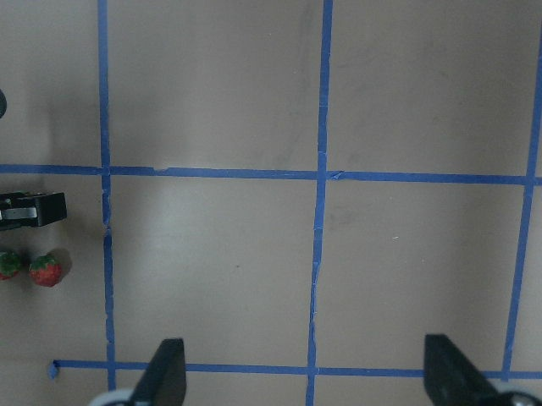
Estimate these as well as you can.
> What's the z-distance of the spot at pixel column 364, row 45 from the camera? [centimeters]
The range from the camera to the spot at pixel column 364, row 45 is 42.3 centimeters.
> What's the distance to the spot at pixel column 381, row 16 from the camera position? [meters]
Along the camera's viewing axis, the spot at pixel column 381, row 16 is 0.419 meters out.
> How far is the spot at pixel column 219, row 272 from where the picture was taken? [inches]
Relative to the camera, the spot at pixel column 219, row 272 sits at a depth of 18.1 inches.
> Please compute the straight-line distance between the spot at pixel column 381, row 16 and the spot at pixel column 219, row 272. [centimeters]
The distance of the spot at pixel column 381, row 16 from the spot at pixel column 219, row 272 is about 33.5 centimeters.
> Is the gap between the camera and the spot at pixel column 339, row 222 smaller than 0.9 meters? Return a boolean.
true
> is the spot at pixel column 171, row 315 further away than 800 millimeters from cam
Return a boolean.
false
